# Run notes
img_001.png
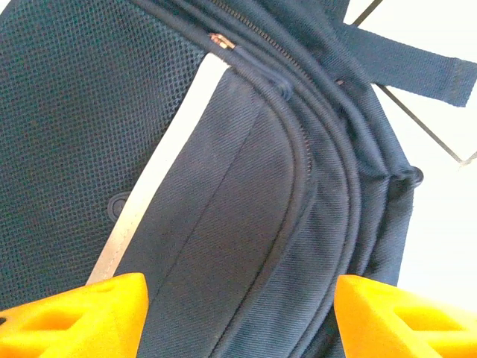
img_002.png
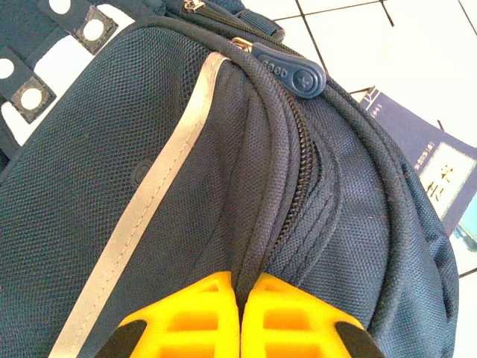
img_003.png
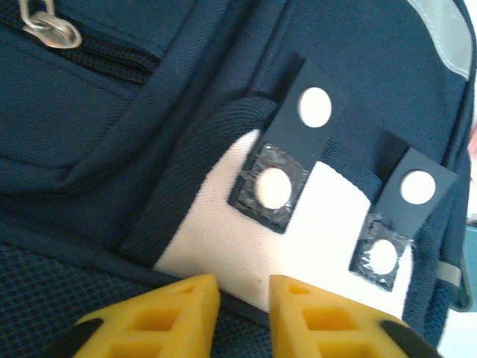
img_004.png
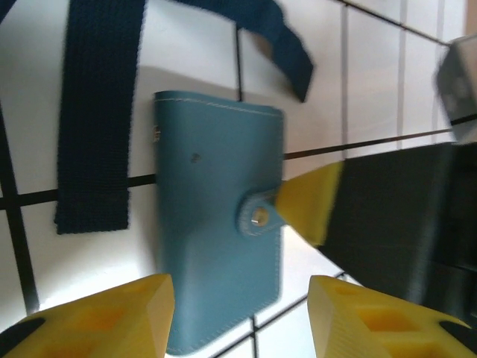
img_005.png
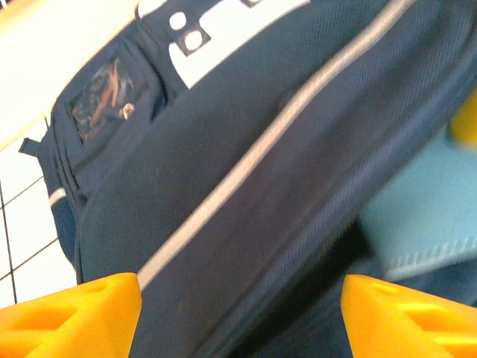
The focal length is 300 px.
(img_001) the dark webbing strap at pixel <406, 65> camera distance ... 16.6 cm
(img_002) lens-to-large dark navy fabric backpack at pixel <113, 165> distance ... 12.4 cm
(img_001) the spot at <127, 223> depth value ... 12.2 cm
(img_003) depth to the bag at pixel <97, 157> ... 8.3 cm
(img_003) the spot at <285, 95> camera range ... 10.3 cm
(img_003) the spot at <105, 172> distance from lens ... 8.6 cm
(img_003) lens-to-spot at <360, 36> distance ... 13.8 cm
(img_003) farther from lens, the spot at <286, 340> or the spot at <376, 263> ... the spot at <376, 263>
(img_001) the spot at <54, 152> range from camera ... 12.2 cm
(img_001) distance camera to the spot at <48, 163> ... 12.2 cm
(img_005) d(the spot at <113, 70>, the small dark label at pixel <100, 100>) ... 3.3 cm
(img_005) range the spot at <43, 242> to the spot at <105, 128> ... 18.9 cm
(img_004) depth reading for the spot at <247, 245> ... 14.2 cm
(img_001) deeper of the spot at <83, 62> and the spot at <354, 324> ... the spot at <83, 62>
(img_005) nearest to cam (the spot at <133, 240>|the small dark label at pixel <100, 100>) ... the spot at <133, 240>
